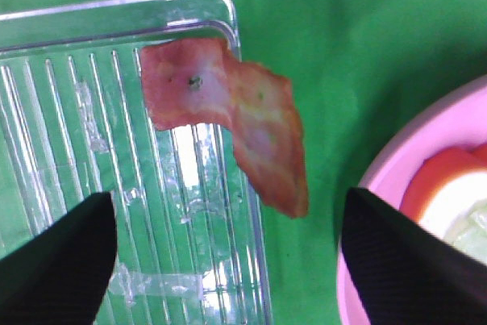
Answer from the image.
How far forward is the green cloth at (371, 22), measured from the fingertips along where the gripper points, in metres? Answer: 0.088 m
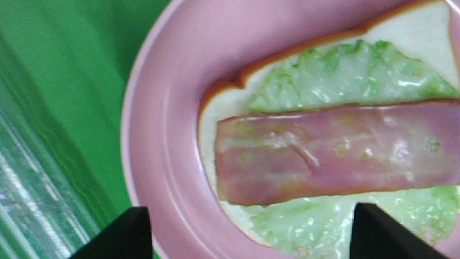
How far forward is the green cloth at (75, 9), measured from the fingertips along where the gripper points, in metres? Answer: 0.115 m
